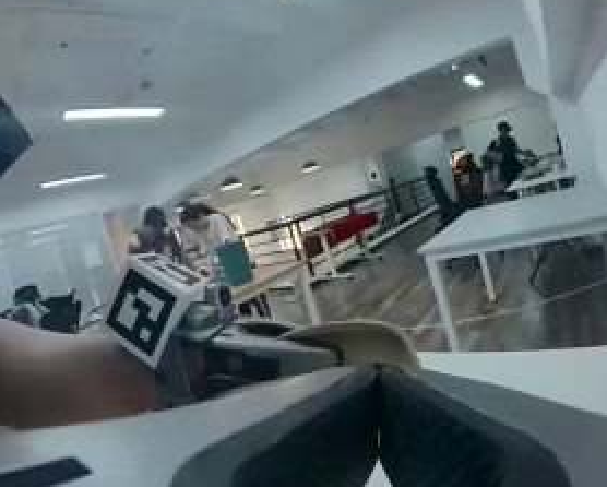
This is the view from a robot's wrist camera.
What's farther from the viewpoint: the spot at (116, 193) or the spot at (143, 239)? the spot at (116, 193)
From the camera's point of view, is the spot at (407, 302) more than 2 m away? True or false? true
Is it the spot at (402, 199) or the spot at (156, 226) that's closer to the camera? the spot at (156, 226)
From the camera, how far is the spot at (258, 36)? 3.87 m
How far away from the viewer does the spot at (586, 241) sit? 2.38 m
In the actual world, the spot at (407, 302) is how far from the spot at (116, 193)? 5.29 m
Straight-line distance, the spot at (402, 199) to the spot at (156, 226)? 3.83 m
